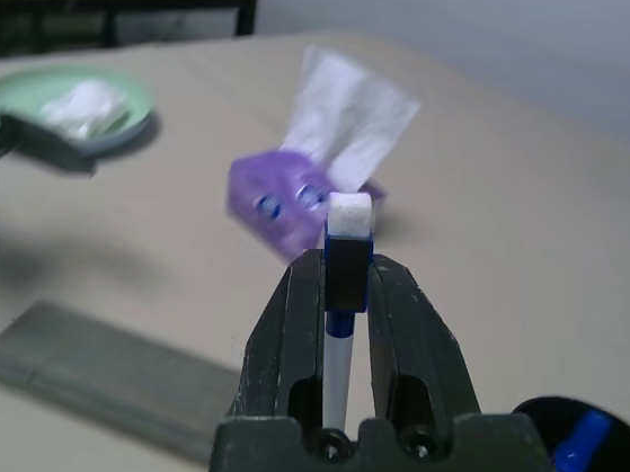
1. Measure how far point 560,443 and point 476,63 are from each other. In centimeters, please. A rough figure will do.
Around 140 centimeters, point to point.
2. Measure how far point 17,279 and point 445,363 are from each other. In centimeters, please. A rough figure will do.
Around 35 centimeters, point to point.
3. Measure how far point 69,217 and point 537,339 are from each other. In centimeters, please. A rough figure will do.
Around 43 centimeters, point to point.
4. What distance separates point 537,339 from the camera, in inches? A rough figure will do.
Close to 16 inches.
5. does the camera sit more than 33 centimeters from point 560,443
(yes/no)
No
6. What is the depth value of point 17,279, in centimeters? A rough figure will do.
Maybe 33 centimeters.
